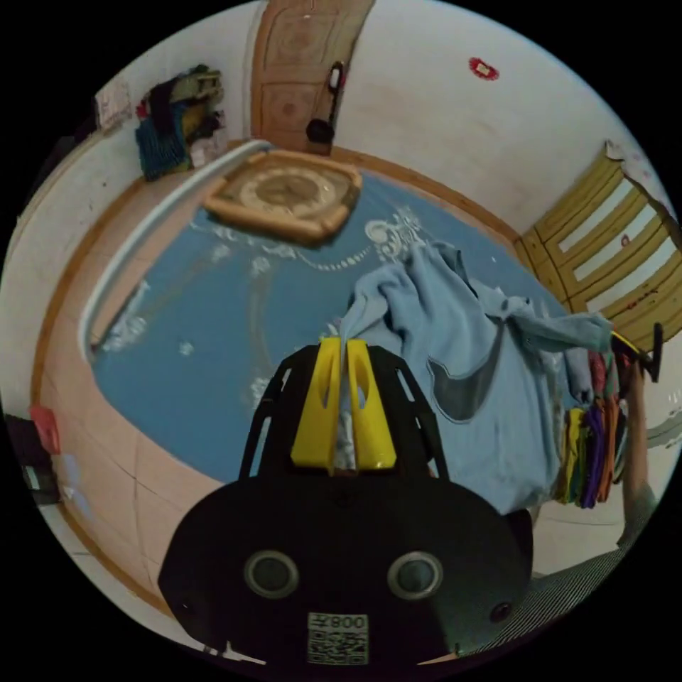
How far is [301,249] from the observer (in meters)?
0.38

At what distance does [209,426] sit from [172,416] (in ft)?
0.25

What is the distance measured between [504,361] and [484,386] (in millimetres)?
106

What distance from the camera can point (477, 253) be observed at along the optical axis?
0.50 m

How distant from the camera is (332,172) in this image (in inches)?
16.66

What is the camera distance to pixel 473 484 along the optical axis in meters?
0.30

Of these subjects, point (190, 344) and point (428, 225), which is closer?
point (190, 344)

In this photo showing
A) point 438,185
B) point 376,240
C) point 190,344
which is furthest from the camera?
point 438,185

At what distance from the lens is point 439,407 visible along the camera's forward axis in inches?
13.09

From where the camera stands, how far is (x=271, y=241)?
0.38 m

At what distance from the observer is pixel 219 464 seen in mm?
257

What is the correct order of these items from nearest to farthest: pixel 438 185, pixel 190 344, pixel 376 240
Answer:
1. pixel 190 344
2. pixel 376 240
3. pixel 438 185

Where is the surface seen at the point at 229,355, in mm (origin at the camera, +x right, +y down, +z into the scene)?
(-193, 15, 310)

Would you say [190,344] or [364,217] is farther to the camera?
[364,217]

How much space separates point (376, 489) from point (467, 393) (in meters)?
0.39

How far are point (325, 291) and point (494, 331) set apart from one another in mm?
416

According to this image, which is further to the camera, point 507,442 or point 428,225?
point 428,225

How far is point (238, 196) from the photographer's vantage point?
35.3 cm

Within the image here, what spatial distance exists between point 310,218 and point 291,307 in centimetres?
20.2

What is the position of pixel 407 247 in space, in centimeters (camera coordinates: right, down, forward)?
(15.8, -24.1, 43.7)

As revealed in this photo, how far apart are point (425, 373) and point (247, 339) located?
319 mm

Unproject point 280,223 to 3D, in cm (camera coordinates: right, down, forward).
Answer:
(-12.3, -24.7, 34.6)

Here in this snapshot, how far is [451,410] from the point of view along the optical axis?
33.6 centimetres
